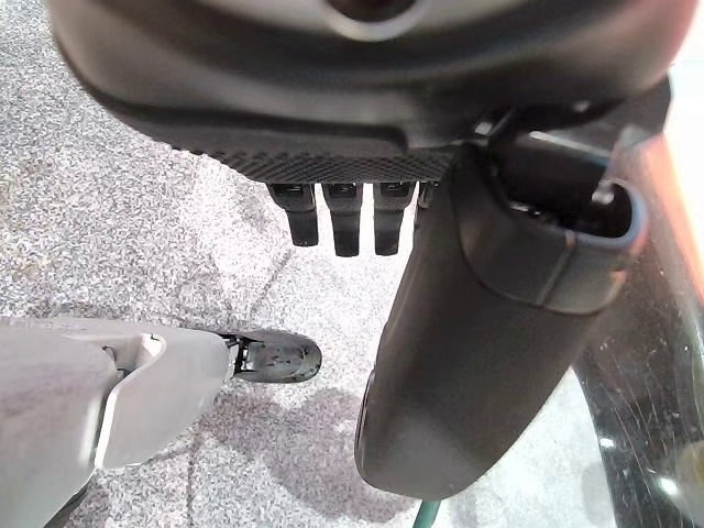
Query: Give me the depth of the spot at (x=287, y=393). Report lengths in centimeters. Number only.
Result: 45.5
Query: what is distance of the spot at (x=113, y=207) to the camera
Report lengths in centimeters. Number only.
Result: 43.3
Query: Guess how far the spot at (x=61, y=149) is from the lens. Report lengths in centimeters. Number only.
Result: 42.7
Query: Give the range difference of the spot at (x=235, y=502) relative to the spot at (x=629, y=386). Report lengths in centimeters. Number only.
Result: 20.8
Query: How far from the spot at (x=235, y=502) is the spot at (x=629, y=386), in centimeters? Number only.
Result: 43.9
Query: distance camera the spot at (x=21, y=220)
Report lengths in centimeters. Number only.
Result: 39.7
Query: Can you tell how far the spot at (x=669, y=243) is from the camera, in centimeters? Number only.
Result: 23.5
